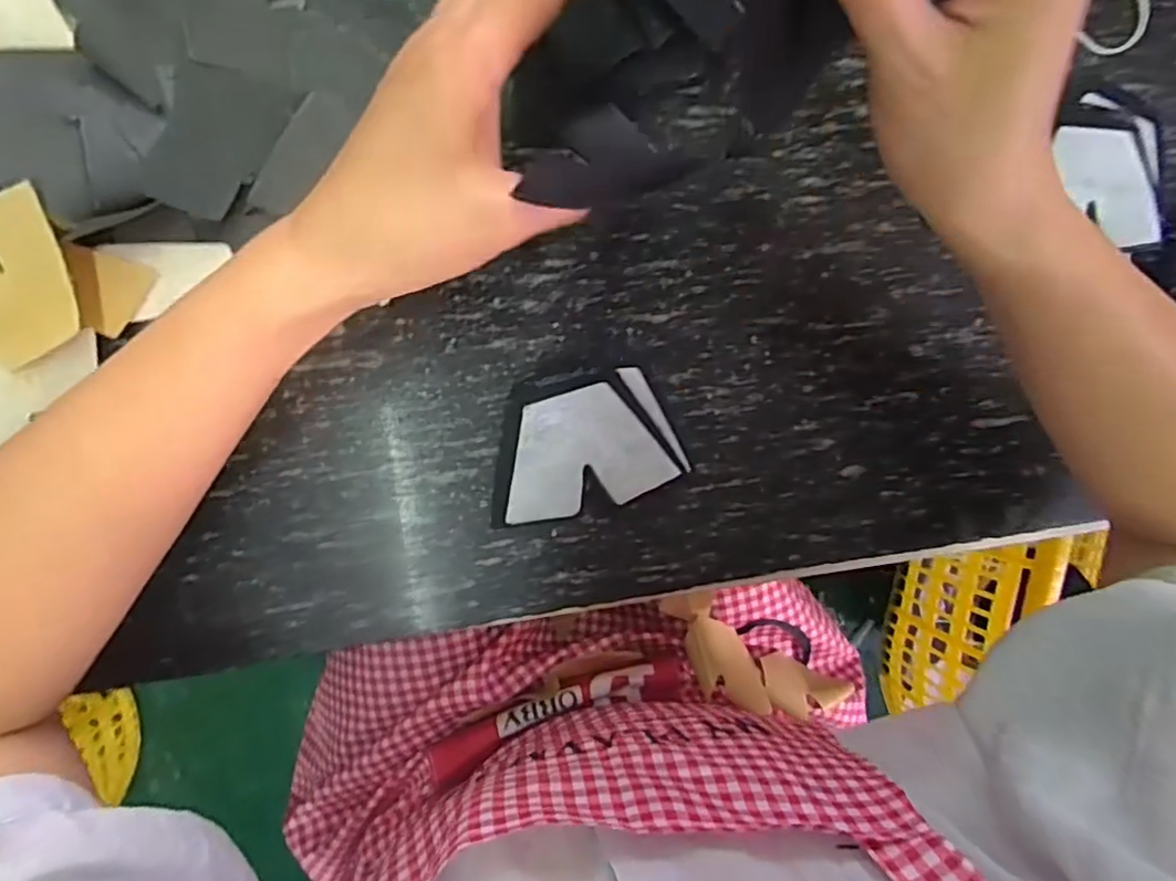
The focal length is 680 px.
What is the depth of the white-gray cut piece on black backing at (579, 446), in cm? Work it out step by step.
Opposite edges: (501, 503), (688, 457)
Physical span ≈ 9.3 cm
Span in pixels = √((688 − 501)² + (503 − 457)²) = 193 px
Distance = focal length × physical span / span in pixels = 680 × 9.3 / 193 = 32.8 cm
